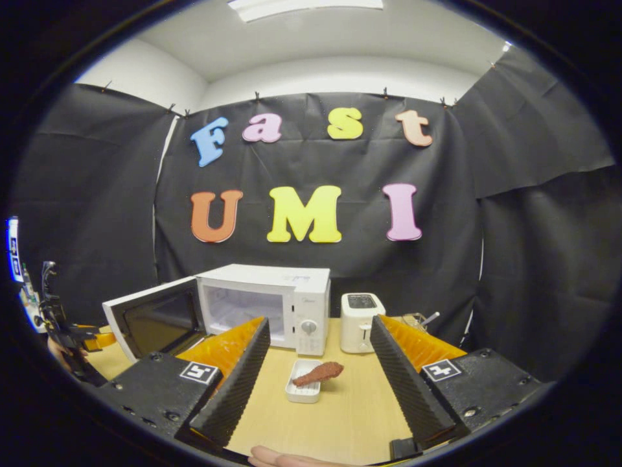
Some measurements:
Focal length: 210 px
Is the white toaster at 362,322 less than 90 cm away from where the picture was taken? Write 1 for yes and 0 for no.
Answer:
1
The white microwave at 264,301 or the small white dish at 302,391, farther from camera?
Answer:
white microwave
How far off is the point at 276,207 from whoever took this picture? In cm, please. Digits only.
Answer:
103.7
